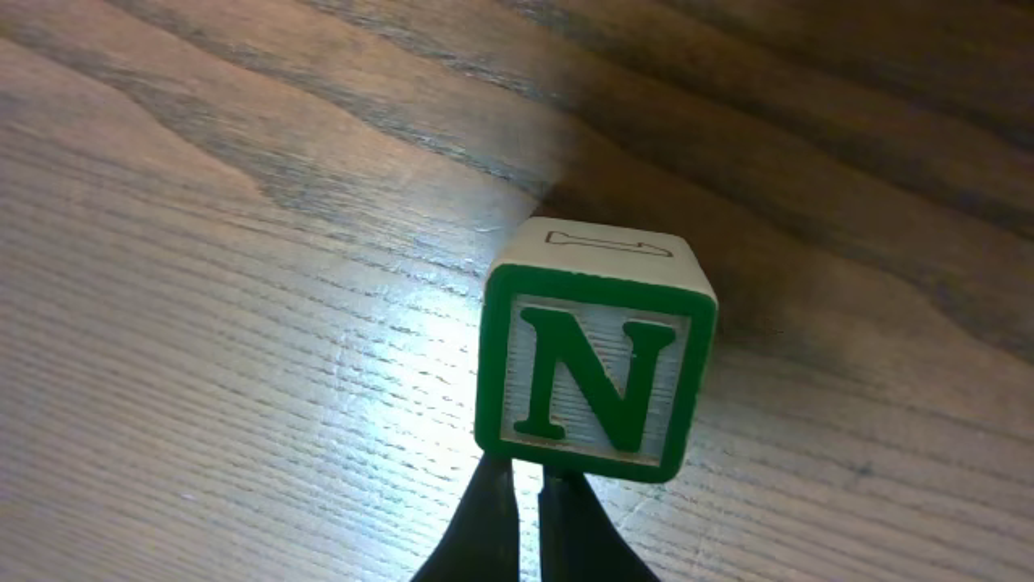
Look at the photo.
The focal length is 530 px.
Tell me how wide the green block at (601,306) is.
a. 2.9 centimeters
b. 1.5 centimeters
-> a. 2.9 centimeters
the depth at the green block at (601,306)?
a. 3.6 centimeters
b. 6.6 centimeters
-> b. 6.6 centimeters
